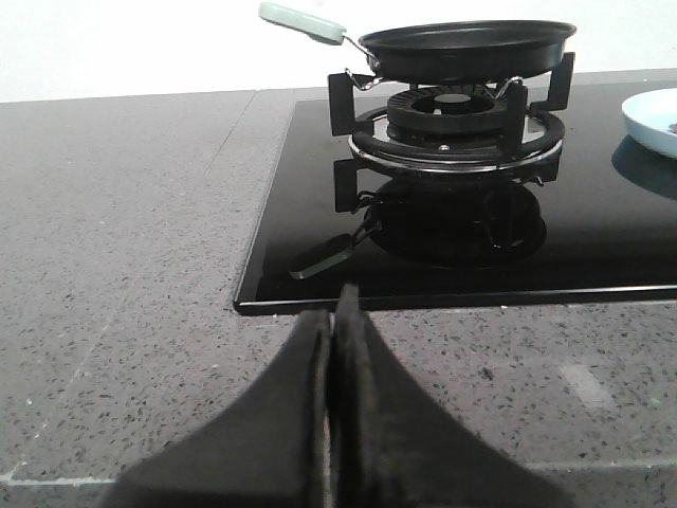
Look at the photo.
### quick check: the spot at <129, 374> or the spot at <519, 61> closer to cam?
The closer one is the spot at <129, 374>.

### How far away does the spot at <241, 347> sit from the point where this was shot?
About 225 mm.

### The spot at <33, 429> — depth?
It's roughly 191 mm from the lens.

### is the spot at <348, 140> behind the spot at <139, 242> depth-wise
yes

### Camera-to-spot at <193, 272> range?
About 285 mm from the camera.

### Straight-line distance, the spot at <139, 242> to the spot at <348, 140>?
About 222 mm.

